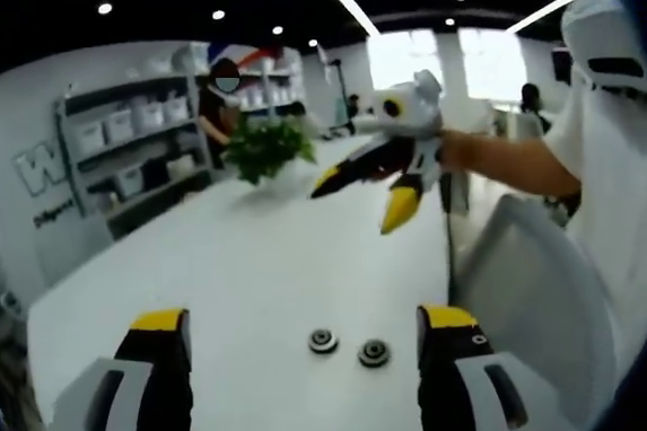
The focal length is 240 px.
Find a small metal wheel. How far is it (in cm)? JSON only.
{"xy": [374, 354], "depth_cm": 25.7}
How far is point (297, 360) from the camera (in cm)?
29.4
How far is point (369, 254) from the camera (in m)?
0.496
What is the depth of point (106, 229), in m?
0.887
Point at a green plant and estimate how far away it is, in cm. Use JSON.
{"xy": [263, 146], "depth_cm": 86.8}
